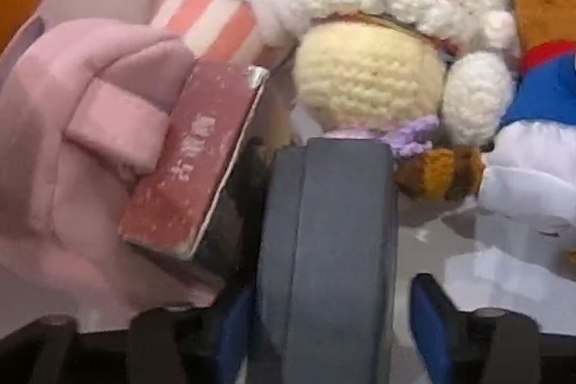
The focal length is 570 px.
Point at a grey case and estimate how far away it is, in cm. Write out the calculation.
Position in the image: (322, 245)
Opposite edges: (259, 268), (393, 281)
Size in the image = √((393 − 259)² + (281 − 268)²) = 135 px
True size ≈ 3.1 cm
Depth = focal length × true size ÷ size in the image = 570 × 3.1 ÷ 135 = 13.1 cm
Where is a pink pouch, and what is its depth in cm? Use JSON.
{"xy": [67, 133], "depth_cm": 12.3}
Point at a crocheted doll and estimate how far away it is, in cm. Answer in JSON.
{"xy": [367, 65], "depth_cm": 17.2}
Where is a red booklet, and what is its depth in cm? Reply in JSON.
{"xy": [195, 157], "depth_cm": 14.5}
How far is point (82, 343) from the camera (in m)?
0.08
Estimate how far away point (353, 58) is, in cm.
17.3
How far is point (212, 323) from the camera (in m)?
0.10
